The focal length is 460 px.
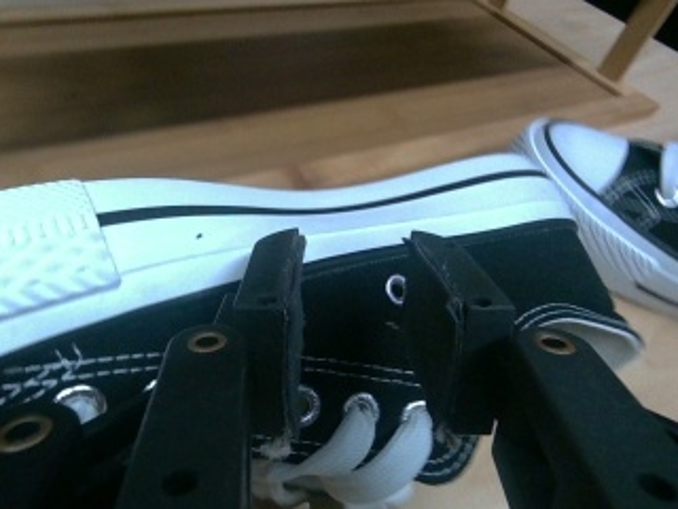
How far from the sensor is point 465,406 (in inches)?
3.13

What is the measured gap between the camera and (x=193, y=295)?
0.106m

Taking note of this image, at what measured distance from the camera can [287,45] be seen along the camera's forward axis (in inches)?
13.26

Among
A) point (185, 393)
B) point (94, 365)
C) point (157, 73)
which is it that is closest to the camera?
point (185, 393)

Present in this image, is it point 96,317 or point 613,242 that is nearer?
point 96,317

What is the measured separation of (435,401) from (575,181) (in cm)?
17.7

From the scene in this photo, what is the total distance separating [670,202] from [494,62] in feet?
0.704

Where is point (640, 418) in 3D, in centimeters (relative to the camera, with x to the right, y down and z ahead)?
(3.7, 2.0, 5.8)

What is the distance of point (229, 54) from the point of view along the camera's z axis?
315mm

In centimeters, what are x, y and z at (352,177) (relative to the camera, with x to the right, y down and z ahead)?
(0.7, -4.1, 24.4)

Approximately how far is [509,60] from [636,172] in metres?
0.205

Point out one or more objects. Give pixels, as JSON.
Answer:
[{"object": "white lace", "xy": [361, 454]}]

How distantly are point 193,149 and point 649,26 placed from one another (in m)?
0.350

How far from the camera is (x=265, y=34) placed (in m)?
0.340

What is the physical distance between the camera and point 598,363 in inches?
2.70

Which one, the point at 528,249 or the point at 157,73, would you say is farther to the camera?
the point at 157,73

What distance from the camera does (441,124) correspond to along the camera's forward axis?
304mm

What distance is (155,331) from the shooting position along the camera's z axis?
0.099m
